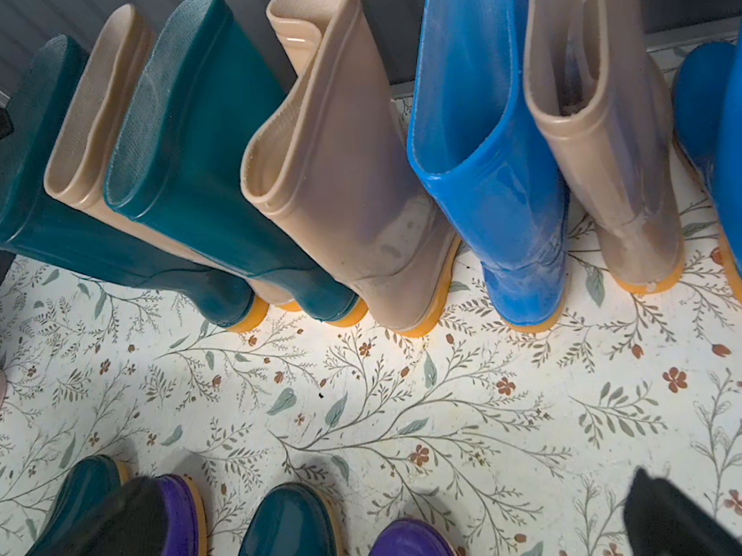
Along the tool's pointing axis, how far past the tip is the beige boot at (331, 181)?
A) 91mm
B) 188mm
B
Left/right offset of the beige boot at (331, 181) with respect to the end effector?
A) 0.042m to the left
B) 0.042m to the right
A
